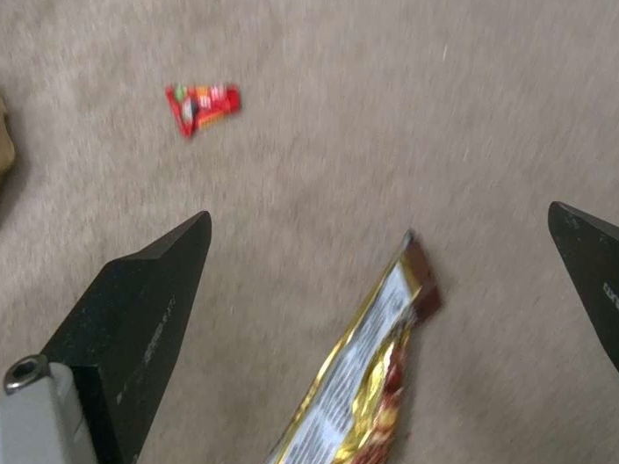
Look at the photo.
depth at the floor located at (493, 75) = 36 centimeters
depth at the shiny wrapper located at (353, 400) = 29 centimeters
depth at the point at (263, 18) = 47 centimeters
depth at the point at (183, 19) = 51 centimeters
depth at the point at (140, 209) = 43 centimeters
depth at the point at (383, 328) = 28 centimeters
